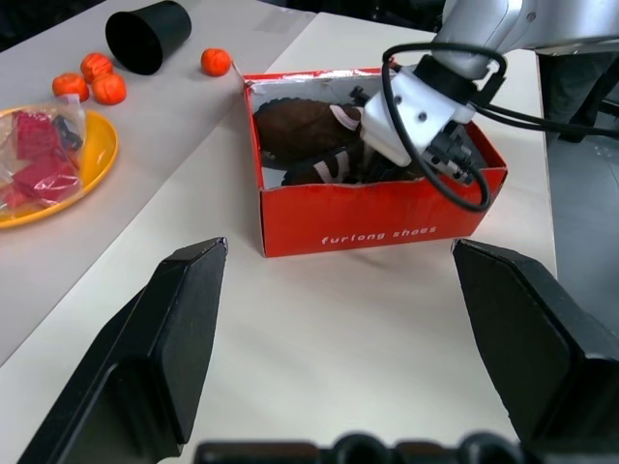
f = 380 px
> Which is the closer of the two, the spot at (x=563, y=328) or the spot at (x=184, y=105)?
the spot at (x=563, y=328)
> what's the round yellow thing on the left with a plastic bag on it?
It's a yellow plate.
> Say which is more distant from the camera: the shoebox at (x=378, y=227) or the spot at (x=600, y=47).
the shoebox at (x=378, y=227)
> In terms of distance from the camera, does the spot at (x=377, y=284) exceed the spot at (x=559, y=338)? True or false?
true
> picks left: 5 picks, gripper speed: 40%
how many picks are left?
There are 5 picks left.
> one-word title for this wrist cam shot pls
Packing
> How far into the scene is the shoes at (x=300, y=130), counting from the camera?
36.8 cm
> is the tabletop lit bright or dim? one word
Bright
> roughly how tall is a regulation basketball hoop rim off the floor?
10 feet, about 3.05 m
